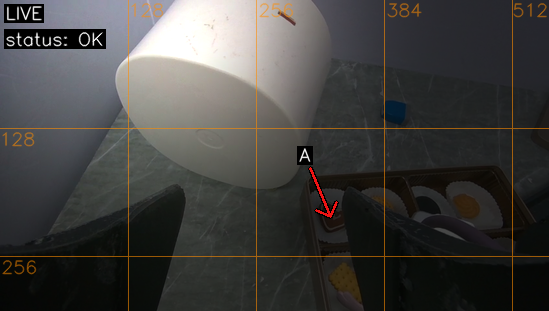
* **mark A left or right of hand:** Right
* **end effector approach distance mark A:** 118 mm
